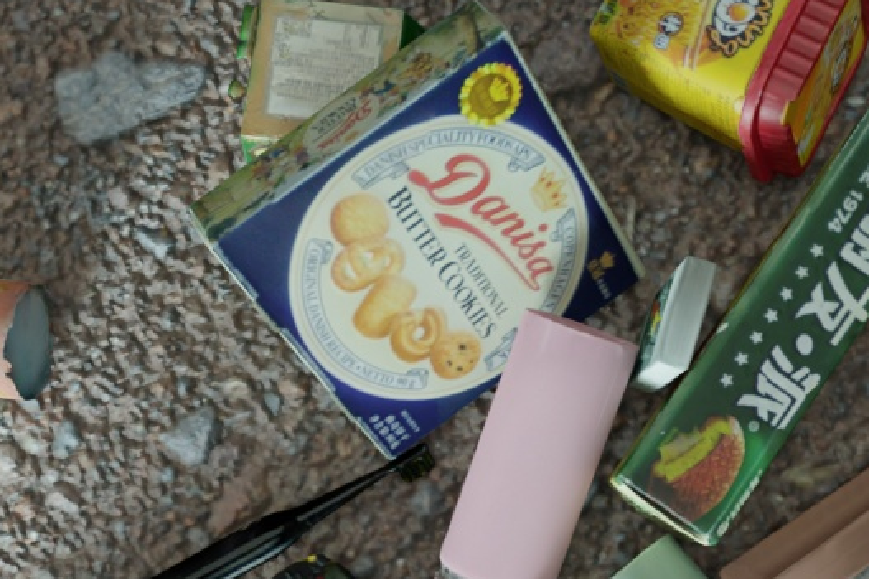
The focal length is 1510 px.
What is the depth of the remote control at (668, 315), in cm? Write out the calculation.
Opposite edges: (694, 256), (652, 392)
Actual size across the line of sight ≈ 7.5 cm
Size in pixels = √((694 − 652)² + (392 − 256)²) = 142 px
Distance = focal length × actual size / size in pixels = 1510 × 7.5 / 142 = 79.8 cm
